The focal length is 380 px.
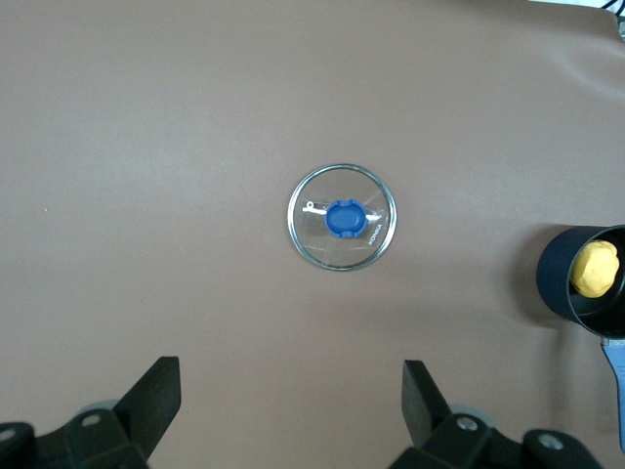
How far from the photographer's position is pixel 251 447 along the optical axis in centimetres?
62.7

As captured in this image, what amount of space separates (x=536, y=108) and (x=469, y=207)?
0.19m

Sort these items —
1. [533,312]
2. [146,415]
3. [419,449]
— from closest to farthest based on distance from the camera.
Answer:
1. [419,449]
2. [146,415]
3. [533,312]

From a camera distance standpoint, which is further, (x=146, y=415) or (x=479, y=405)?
(x=479, y=405)

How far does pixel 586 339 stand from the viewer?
63.7 cm

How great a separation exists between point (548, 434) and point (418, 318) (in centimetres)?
54.4

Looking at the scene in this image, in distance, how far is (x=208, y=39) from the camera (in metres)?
0.58

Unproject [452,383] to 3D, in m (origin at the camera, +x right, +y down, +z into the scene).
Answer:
(0.230, 0.243, 0.633)

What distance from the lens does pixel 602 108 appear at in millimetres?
614

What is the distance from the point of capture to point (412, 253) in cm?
61.8

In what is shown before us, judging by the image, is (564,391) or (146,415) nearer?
(146,415)

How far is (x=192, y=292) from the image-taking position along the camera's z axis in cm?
60.9

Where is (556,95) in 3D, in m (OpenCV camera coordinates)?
(0.392, -0.233, 0.610)

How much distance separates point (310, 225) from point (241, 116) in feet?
0.66

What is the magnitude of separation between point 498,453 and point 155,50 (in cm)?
66.7

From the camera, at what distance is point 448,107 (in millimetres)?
606

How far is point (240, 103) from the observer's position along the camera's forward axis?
59.3cm

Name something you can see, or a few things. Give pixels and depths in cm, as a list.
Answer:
- pot [559,283]: 56.7 cm
- lid [342,218]: 55.7 cm
